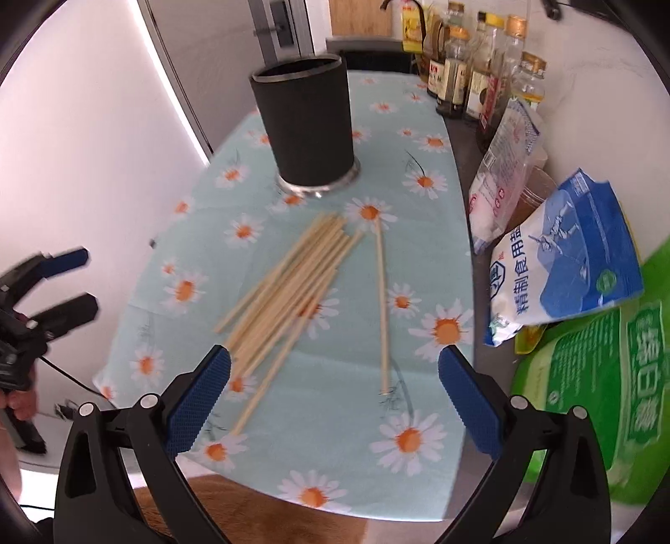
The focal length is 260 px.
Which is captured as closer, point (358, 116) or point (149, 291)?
point (149, 291)

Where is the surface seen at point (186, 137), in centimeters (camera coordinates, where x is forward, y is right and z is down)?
(132.6, -97.5, -93.9)

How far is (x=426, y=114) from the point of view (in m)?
0.405

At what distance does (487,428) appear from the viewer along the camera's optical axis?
0.060 meters

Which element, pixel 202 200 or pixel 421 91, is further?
pixel 421 91

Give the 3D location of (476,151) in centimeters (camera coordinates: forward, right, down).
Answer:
(36.1, 25.4, -22.2)

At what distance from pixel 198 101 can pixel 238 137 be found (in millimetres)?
1300

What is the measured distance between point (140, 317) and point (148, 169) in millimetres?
1383

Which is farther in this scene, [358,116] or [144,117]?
[144,117]

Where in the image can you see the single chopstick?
(382, 309)

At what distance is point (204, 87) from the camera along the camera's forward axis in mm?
1073

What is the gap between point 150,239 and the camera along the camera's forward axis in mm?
1281

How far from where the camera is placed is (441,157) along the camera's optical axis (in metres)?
0.333

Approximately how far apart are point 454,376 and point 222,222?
314 mm

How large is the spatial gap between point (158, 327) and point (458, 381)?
0.300 m

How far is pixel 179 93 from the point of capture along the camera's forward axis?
105.2cm

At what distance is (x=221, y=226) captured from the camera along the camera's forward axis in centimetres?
30.7

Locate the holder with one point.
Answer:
[310,125]

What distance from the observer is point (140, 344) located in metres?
0.237
